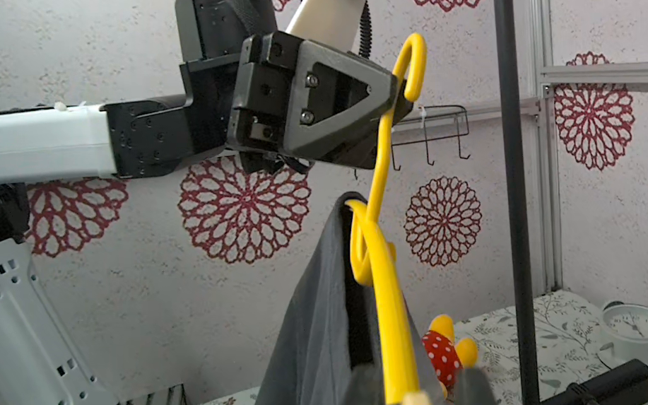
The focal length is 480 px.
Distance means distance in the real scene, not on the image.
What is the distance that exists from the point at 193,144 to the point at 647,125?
0.689m

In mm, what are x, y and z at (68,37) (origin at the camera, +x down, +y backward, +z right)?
(-229, -748, -359)

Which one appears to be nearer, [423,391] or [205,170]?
[423,391]

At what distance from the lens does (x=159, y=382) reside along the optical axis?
888 millimetres

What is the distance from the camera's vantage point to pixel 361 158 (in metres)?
0.298

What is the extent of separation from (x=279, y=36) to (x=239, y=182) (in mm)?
572

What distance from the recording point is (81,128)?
418 mm

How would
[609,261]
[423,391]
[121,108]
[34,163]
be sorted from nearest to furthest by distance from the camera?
1. [423,391]
2. [121,108]
3. [34,163]
4. [609,261]

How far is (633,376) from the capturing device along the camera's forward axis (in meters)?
0.614

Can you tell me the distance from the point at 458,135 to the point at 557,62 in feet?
0.846

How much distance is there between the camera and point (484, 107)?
0.873m

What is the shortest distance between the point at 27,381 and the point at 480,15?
2.678ft

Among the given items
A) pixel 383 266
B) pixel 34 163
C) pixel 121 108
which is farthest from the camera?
pixel 34 163

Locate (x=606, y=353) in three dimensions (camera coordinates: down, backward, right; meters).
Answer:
(0.218, -0.696, 0.436)

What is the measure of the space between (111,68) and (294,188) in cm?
32.5

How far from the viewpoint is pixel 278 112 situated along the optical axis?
0.294 metres

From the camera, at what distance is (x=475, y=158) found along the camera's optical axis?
91.3cm

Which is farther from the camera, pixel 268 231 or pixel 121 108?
pixel 268 231

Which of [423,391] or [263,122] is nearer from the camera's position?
[423,391]

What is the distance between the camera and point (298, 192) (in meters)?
0.862

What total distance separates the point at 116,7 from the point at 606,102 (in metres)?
0.813

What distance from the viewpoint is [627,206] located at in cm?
75.4

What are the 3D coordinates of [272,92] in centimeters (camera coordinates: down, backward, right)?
(-6.3, -29.1, -2.9)
